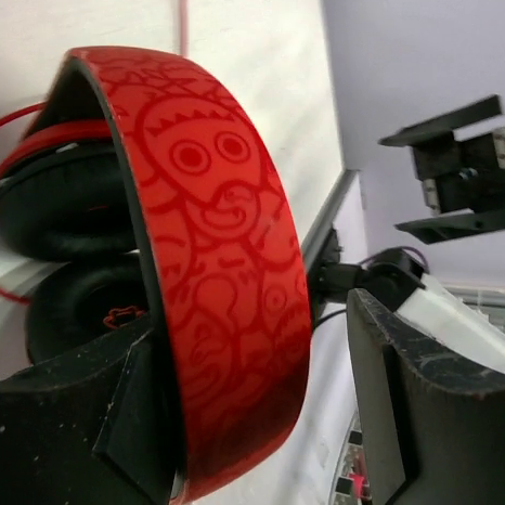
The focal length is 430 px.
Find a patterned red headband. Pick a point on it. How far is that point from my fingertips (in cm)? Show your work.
Where the fingertips would meet: pixel (274, 297), depth ≈ 14.9 cm
Patterned red headband: pixel (222, 234), depth ≈ 9.1 cm
Forward = object depth - fingertip depth = 9.1 - 14.9 = -5.8 cm
Right of the fingertips ≈ -0.9 cm
Down from the fingertips ≈ -2.0 cm
Total distance = sqrt(forward^2 + right^2 + down^2) = sqrt((-5.8)^2 + (-0.9)^2 + (-2.0)^2) = 6.2 cm
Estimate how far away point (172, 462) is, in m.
0.109
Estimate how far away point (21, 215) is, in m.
0.172
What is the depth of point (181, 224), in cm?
8.6
